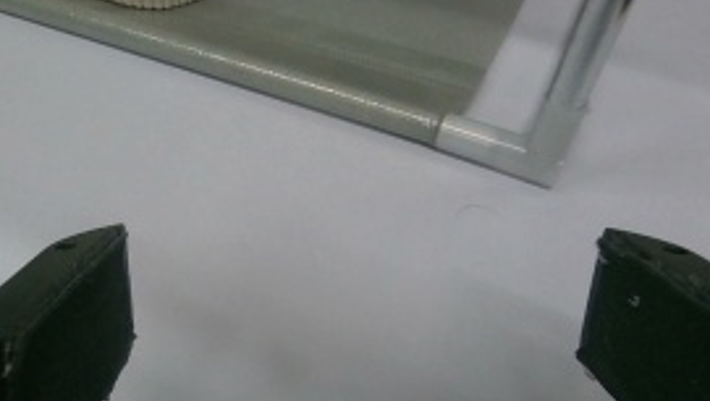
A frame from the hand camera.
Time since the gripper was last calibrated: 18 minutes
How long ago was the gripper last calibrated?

The gripper was last calibrated 18 minutes ago.

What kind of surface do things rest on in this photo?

They rest on a plain, smooth, whitish surface.

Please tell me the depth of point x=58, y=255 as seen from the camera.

About 8 cm.

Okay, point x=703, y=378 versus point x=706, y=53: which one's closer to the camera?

Point x=703, y=378.

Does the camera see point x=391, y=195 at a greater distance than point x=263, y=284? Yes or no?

Yes.

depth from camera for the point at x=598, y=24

About 14 cm.

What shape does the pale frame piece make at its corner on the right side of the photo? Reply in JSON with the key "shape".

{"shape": "L-shaped"}

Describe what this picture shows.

Two dark gripper fingers reach in from the lower left and right over a whitish surface, with part of a grey-green, flat object with a pale corner frame at the top and a bit of a ridged beige item at the top left.

